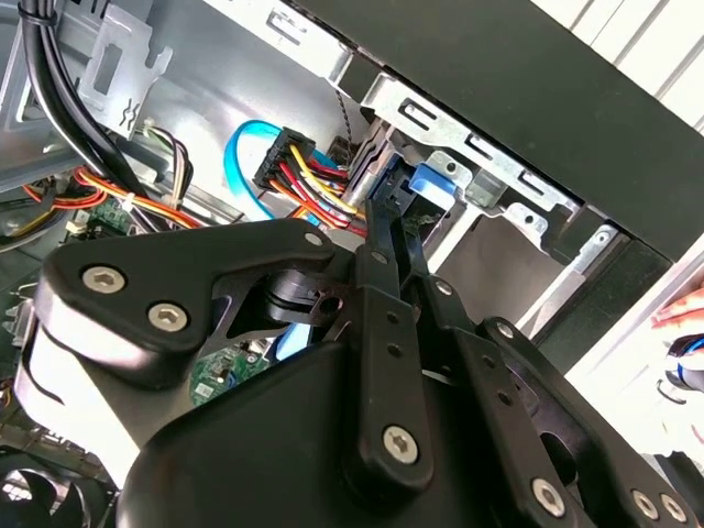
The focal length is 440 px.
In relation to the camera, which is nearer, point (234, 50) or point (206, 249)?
point (206, 249)

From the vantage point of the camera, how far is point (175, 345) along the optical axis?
6.7cm

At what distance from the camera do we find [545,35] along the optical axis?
12.3cm

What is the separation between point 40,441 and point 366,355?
37.5 centimetres

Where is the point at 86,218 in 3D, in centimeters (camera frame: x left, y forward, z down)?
(18.5, 30.3, -3.0)

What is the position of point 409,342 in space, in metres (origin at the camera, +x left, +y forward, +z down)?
(-0.012, 0.088, 0.016)

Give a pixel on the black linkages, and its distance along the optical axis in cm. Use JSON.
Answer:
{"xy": [386, 331], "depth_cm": 8.8}

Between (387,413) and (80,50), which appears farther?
(80,50)

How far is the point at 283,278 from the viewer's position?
10.8cm

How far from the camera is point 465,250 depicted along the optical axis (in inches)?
11.82

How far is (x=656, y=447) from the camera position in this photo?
2.065 ft

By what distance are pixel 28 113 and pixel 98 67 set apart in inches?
1.79

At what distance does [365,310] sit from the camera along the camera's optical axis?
0.302 feet

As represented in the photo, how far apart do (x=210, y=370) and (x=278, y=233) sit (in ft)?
0.95

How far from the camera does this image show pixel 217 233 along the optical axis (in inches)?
3.80

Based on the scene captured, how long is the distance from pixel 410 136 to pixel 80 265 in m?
0.11

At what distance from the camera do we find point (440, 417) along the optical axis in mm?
82
